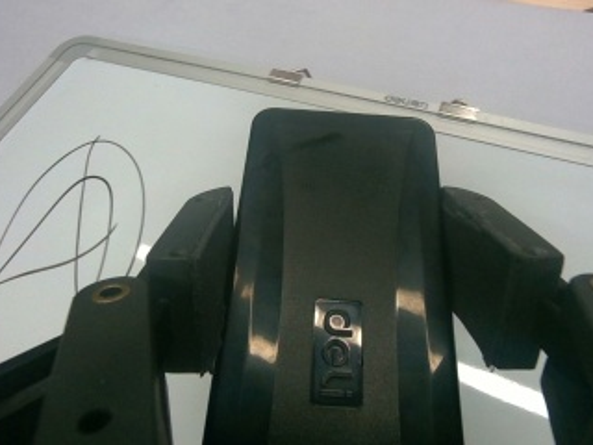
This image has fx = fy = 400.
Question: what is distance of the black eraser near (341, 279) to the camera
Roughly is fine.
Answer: 8 centimeters

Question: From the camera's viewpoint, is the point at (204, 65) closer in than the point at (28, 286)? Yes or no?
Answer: No

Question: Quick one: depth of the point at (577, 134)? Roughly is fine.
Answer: 19 centimeters

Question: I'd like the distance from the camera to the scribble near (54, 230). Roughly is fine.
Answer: 20 centimeters

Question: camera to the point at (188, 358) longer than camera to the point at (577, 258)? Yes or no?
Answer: No

